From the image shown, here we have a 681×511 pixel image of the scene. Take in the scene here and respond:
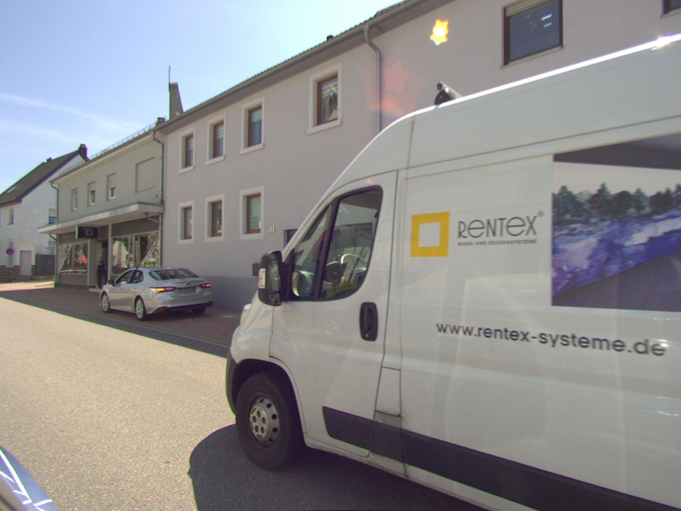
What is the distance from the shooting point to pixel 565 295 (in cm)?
179

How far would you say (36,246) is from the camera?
38081mm

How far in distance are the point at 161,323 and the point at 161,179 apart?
8.31 metres

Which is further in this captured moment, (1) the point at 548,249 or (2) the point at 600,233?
(1) the point at 548,249

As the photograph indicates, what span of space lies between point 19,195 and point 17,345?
38656 mm

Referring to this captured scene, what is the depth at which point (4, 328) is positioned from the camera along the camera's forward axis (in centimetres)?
1018

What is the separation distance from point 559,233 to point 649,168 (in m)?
0.40

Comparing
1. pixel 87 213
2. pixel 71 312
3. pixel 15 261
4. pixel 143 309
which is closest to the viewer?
pixel 143 309

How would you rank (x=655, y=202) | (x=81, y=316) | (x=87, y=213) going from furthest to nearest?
1. (x=87, y=213)
2. (x=81, y=316)
3. (x=655, y=202)

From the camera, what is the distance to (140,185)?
62.9 feet

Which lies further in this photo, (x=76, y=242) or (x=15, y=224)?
(x=15, y=224)

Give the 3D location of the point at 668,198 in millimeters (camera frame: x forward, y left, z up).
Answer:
(1588, -1239, 210)

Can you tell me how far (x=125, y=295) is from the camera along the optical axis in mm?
12221

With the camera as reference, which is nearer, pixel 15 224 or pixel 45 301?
pixel 45 301

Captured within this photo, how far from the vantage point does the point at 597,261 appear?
1719 mm

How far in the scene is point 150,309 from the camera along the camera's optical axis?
1116 cm

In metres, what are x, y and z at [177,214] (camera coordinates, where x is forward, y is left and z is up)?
(16.50, 6.32, 1.52)

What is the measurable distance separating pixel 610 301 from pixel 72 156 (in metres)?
48.6

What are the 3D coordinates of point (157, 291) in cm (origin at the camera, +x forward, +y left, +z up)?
(1121, 481, -93)

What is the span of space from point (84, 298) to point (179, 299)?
1059 centimetres

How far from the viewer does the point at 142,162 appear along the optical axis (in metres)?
18.9

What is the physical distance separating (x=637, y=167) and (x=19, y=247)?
46.7m

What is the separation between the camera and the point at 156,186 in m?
17.9
